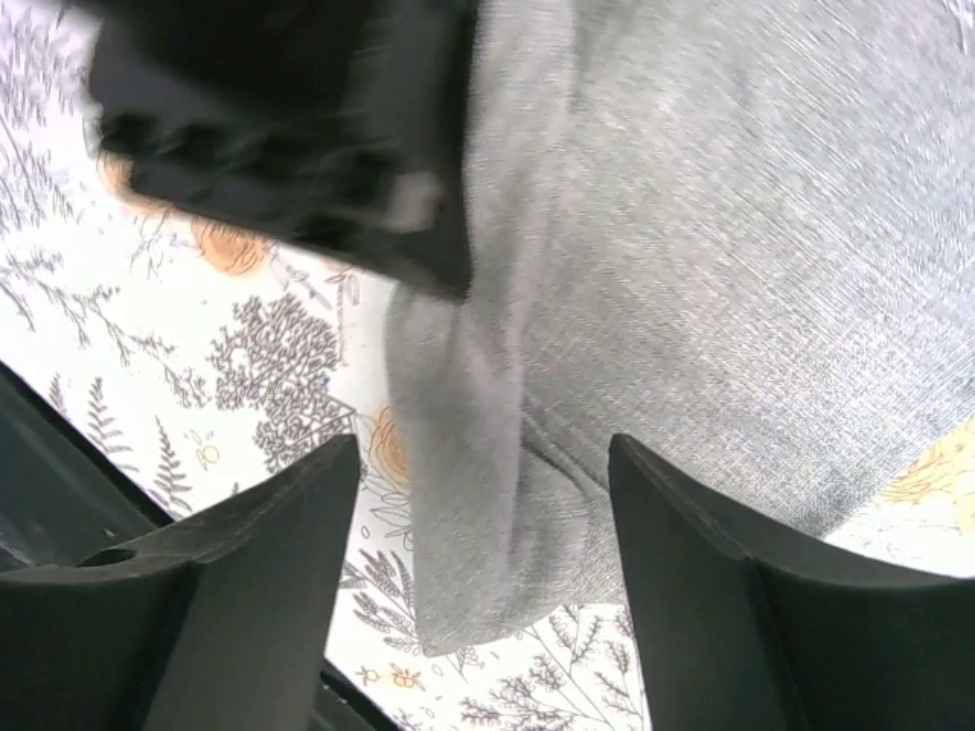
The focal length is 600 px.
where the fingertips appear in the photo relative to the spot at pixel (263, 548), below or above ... Above.
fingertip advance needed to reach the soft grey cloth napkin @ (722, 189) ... 8.9 centimeters.
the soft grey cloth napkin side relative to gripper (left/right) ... Right.
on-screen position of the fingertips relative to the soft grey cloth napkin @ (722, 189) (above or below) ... Below.
